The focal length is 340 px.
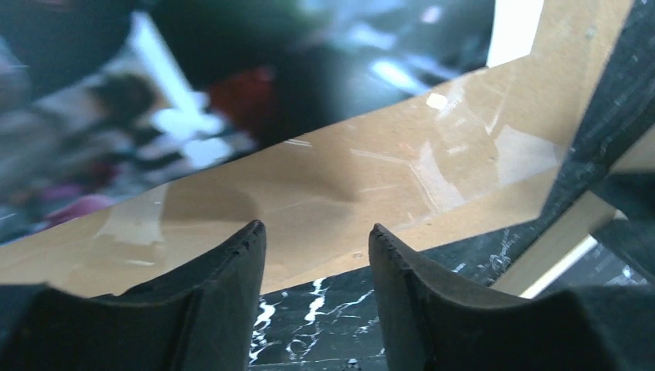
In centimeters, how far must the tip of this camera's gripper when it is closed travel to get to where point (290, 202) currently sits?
1.7

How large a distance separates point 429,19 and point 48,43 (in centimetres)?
11.4

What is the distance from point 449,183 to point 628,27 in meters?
0.093

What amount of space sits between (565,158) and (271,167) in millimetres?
158

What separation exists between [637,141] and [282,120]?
0.201 meters

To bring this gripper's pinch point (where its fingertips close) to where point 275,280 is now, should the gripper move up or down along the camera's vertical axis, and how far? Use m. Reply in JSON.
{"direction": "down", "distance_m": 0.035}

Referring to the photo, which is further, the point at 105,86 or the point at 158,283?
the point at 105,86

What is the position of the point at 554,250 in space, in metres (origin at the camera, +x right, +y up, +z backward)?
(0.158, -0.042, -0.225)

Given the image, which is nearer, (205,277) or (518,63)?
(205,277)

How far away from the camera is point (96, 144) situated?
114 mm

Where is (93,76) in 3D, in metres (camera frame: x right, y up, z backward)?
(-0.069, 0.034, -0.100)

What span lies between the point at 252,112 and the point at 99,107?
1.92 inches

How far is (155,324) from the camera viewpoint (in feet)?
0.175

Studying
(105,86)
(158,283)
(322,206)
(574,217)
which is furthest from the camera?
(574,217)

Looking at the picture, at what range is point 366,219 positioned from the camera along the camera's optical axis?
0.172 metres

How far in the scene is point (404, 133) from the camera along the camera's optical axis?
0.457 ft

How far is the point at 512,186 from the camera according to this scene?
180 mm

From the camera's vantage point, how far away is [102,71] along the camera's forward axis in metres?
0.099

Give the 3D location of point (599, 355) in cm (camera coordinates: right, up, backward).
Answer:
(2.7, -1.6, -3.3)

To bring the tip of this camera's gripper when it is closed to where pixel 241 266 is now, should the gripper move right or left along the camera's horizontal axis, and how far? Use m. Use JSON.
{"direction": "left", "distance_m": 0.024}

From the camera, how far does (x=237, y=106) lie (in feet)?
0.380

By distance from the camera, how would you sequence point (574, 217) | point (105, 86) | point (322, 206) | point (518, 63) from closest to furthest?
point (105, 86), point (518, 63), point (322, 206), point (574, 217)

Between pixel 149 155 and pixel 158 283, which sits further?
pixel 149 155

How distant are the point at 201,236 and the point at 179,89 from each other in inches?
2.87

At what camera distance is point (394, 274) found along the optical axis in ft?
0.338

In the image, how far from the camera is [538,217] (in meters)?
0.214

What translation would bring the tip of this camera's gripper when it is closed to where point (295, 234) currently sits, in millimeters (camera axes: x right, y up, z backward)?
(-11, -5, -18)
